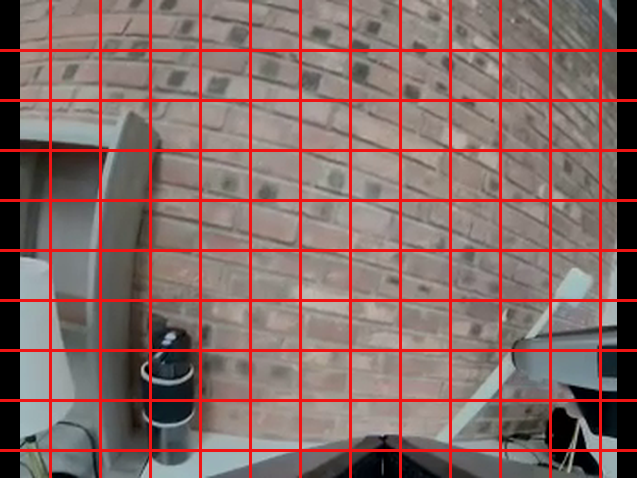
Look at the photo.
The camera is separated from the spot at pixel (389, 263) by 547 millimeters.
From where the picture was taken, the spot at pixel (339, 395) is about 533 millimeters away.
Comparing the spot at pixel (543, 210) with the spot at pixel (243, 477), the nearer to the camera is the spot at pixel (243, 477).
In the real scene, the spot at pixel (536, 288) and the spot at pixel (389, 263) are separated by 451 millimeters, point to point.
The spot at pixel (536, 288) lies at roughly 590 millimeters from the camera.
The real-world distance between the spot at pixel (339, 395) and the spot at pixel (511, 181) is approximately 660 millimeters.
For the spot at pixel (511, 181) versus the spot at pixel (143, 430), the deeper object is the spot at pixel (511, 181).
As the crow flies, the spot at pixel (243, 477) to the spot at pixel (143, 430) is 648 millimeters.
